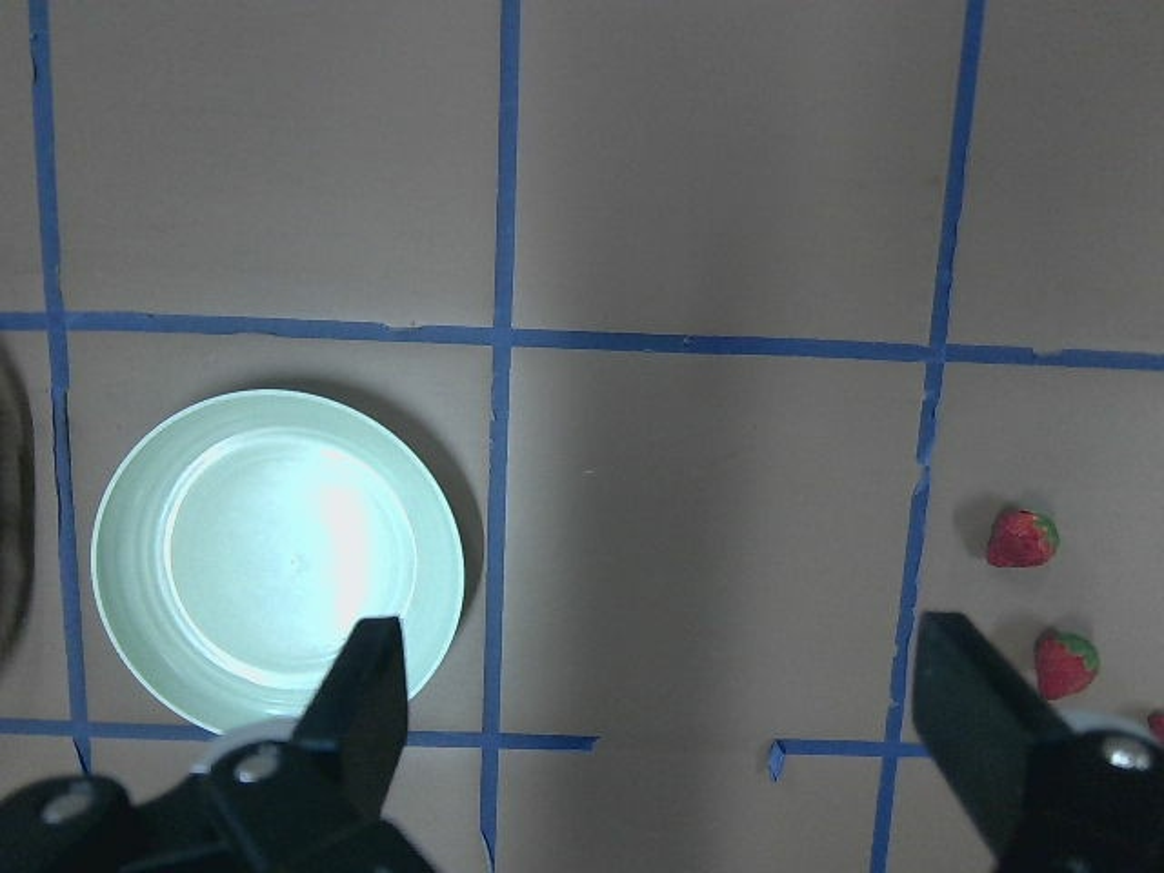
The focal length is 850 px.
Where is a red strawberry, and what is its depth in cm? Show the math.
Pixel: (1024, 537)
Endpoints: (1023, 510), (1023, 566)
Apparent size = 566 - 510 = 56 px
Real size ≈ 3.1 cm
Distance from the camera = focal length * real size / apparent size = 850 * 3.1 / 56 = 47.1 cm
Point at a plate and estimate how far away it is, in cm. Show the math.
Pixel: (268, 519)
Endpoints: (95, 587), (451, 520)
Apparent size = sqrt((451 - 95)^2 + (587 - 520)^2) = 362 px
Real size ≈ 19.1 cm
Distance from the camera = focal length * real size / apparent size = 850 * 19.1 / 362 = 44.8 cm
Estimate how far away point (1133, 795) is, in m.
0.094
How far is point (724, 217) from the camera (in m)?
0.450
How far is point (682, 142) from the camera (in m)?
0.443
